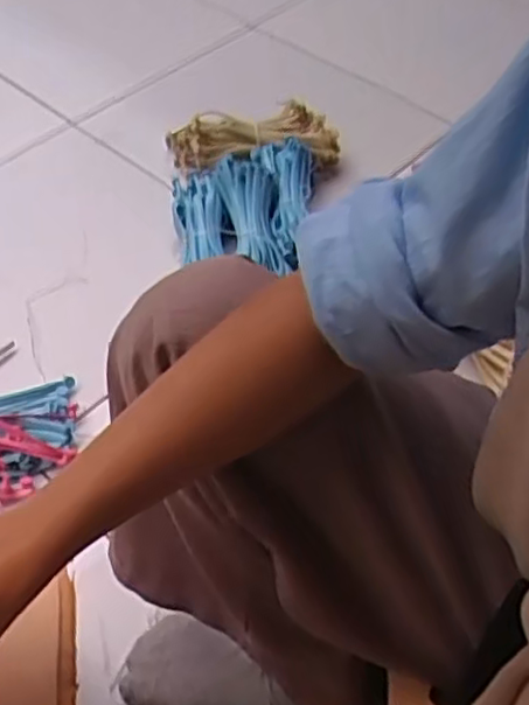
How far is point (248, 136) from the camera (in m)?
1.015
